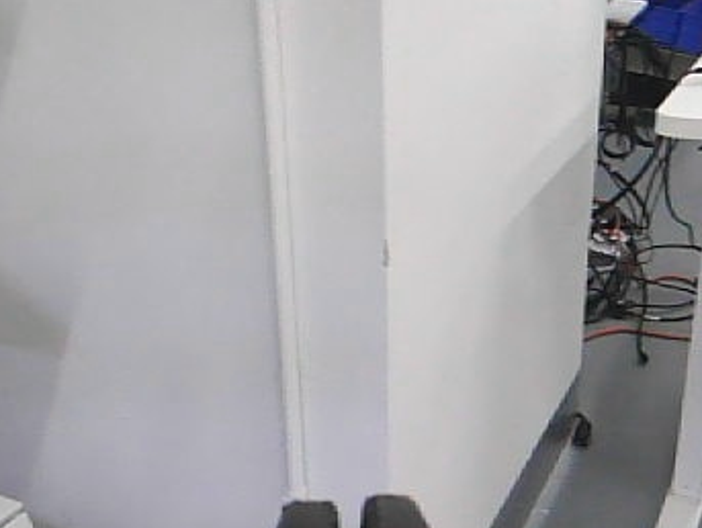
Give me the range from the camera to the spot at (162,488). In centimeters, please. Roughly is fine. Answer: 118 cm
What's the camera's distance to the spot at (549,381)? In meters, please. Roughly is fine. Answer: 1.64 m
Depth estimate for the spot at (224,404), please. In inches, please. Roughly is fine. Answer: 43 in
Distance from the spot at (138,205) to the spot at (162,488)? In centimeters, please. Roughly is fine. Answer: 35 cm
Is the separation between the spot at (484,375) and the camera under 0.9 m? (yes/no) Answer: no
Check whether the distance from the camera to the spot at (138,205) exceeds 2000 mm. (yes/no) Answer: no
